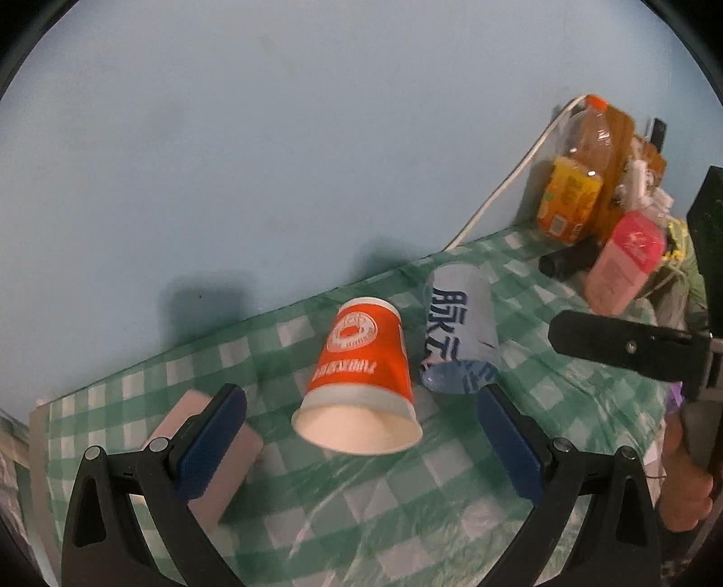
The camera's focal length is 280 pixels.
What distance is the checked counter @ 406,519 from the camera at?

16.1 cm.

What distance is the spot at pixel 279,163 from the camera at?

19.1 cm.

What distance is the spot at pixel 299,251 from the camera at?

26.2 cm.

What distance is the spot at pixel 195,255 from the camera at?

20.9 cm.

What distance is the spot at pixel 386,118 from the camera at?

19.9 cm.

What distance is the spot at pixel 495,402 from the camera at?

8.8 cm.

